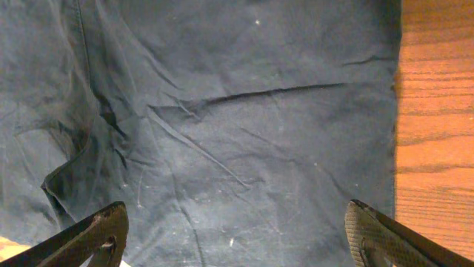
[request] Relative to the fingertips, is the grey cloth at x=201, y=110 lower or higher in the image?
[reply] The grey cloth at x=201, y=110 is higher in the image.
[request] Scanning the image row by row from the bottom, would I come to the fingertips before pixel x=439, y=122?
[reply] Yes.
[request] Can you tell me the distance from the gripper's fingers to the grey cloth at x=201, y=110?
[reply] Looks like 15.0 centimeters.
